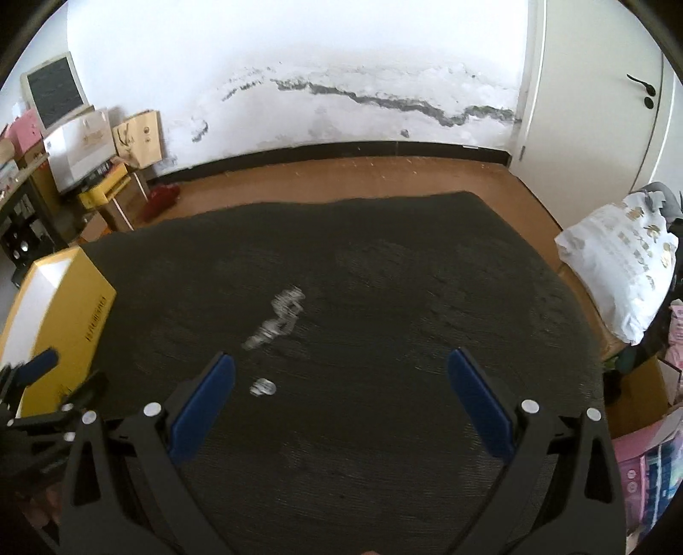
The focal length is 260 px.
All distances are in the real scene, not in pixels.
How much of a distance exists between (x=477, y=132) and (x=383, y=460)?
177.3cm

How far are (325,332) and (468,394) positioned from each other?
19.4 centimetres

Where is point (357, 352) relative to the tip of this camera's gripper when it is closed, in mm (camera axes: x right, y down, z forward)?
(13, 36, 123)

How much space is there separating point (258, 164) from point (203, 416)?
1.651 m

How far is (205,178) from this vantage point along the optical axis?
145.9 centimetres

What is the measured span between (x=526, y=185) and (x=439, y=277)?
154.6cm

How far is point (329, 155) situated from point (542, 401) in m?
1.562

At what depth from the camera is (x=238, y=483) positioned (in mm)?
168

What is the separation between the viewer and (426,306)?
28.2cm

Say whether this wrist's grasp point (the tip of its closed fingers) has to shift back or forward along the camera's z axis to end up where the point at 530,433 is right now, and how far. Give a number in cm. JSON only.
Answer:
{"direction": "back", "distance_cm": 8.0}

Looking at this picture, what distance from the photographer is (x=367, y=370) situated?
9.45 inches

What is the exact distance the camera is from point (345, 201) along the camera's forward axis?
1.377 ft

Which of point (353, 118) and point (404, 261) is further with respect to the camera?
point (353, 118)

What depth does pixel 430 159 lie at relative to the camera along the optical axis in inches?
57.71

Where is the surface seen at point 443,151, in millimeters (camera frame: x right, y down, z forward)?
(632, -813, 1431)

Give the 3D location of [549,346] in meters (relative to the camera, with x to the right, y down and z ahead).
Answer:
(0.248, 0.080, 0.235)

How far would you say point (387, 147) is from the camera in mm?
1423

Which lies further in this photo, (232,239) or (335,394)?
(232,239)

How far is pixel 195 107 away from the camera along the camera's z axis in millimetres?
1099

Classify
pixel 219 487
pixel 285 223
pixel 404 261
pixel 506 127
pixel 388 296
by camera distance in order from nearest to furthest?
pixel 219 487
pixel 388 296
pixel 404 261
pixel 285 223
pixel 506 127

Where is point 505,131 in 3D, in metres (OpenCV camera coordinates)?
(1.070, -0.979, 1.282)

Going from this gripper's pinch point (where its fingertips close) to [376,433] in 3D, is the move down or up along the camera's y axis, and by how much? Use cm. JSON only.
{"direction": "down", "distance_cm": 9.9}

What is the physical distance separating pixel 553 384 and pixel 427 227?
275mm

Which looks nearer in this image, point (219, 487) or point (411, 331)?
point (219, 487)

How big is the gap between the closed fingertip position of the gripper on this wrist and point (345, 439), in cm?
12.5

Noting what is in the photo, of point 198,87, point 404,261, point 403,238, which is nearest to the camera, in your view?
point 404,261

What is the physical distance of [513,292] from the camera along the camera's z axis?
287 mm
